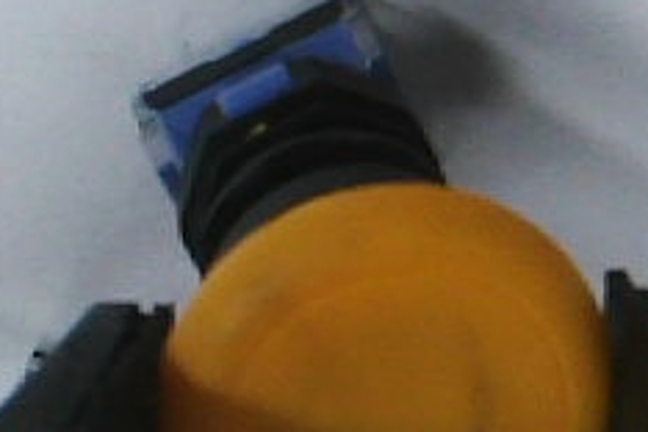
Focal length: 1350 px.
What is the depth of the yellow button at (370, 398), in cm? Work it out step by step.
True size ≈ 3.7 cm
Endpoints: (164, 398), (605, 398)
Size in the image = 605 - 164 = 441 px
Distance = focal length × true size / size in the image = 1350 × 3.7 / 441 = 11.3 cm
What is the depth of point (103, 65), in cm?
18.0
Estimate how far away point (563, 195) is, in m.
0.190
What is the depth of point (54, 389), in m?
0.103
